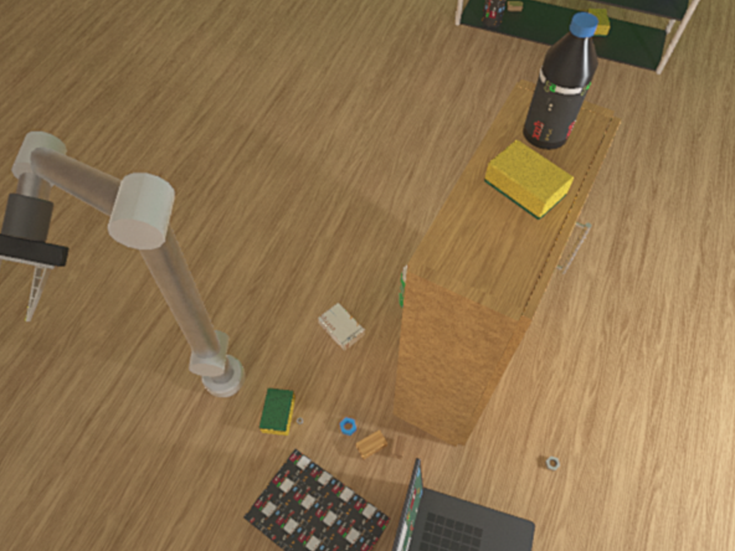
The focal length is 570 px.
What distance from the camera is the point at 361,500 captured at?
1136mm

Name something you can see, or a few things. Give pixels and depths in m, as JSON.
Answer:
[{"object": "block", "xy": [371, 444], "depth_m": 1.188}, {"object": "box", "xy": [342, 327], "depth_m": 1.328}, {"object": "sponge", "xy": [528, 179], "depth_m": 0.756}]

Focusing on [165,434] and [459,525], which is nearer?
[459,525]

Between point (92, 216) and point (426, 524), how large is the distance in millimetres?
1155

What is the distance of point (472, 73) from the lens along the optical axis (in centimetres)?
181.8

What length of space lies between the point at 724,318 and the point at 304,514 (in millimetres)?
1081

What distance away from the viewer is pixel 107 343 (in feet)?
4.407

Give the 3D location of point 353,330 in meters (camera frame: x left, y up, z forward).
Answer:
(0.033, -0.129, 1.323)

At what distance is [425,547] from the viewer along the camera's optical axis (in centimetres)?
109.7

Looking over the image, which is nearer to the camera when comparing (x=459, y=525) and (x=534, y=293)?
(x=534, y=293)

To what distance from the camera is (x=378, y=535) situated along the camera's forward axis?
1.103 meters

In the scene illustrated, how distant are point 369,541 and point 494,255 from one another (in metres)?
0.671

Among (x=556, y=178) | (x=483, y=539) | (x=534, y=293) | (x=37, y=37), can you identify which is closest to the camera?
(x=534, y=293)

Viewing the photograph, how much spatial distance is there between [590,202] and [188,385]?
1138 millimetres

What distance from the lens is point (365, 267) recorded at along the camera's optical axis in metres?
1.446

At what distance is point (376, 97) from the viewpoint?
1.766 metres

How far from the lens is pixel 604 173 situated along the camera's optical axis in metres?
1.600

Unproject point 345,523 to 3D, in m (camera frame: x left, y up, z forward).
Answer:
(0.043, -0.490, 1.115)
